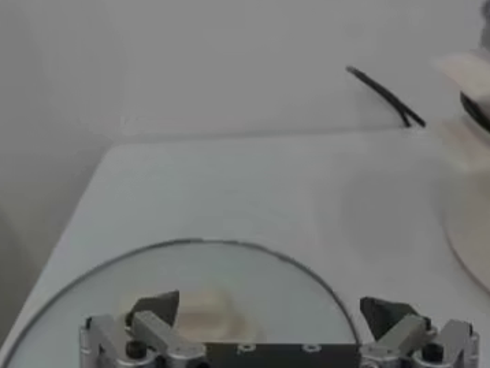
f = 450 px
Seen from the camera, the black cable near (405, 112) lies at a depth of 66.7 centimetres.
